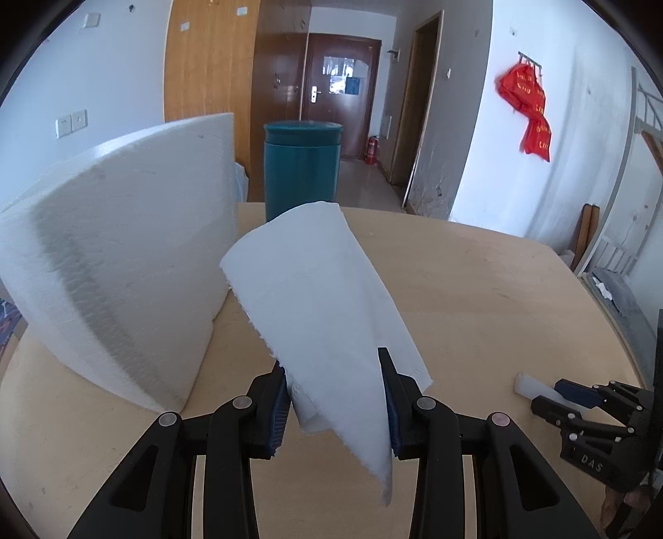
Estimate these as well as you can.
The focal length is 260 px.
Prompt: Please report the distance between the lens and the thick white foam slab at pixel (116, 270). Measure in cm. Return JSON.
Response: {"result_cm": 8.1}

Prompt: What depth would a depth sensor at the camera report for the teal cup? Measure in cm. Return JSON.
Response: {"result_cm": 23.3}

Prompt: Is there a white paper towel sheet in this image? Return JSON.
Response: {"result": true}

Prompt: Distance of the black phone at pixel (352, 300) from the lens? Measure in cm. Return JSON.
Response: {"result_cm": null}

